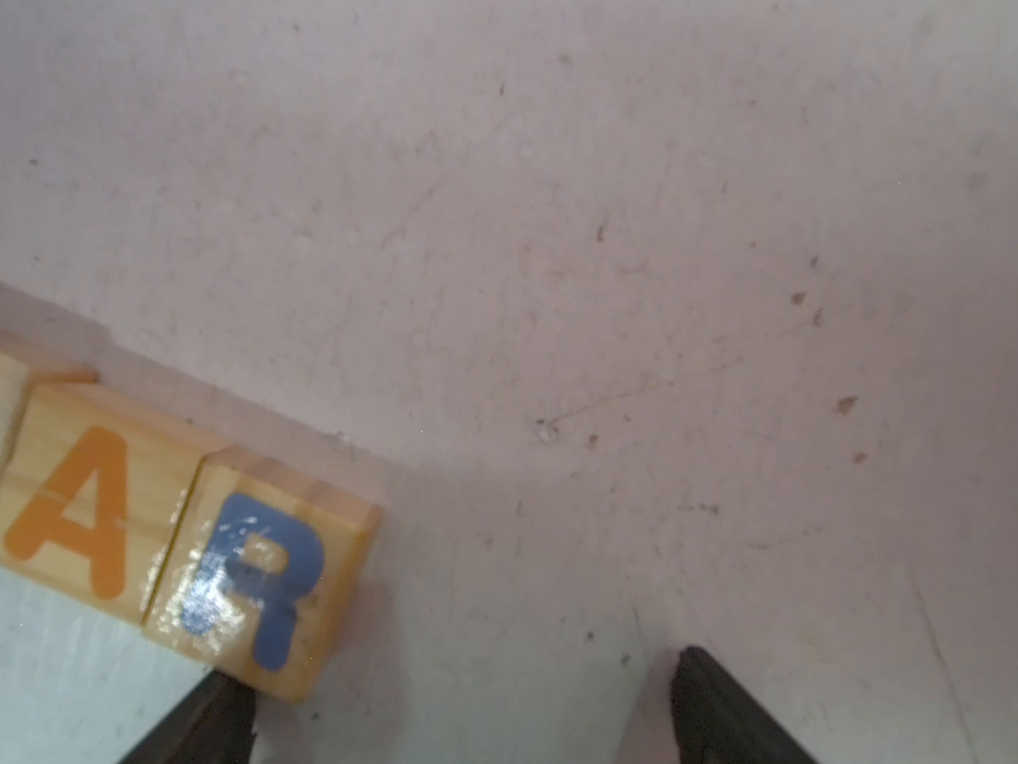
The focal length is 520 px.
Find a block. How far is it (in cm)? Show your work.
Pixel: (275, 534)
Edge pixels: (175, 541), (347, 605)
Size in the image = √((347 - 175)² + (605 - 541)²) = 184 px
Real size ≈ 3.1 cm
Depth = focal length × real size / size in the image = 520 × 3.1 / 184 = 8.8 cm
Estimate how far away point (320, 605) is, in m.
0.088
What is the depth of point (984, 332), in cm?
9.7
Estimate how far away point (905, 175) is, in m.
0.097
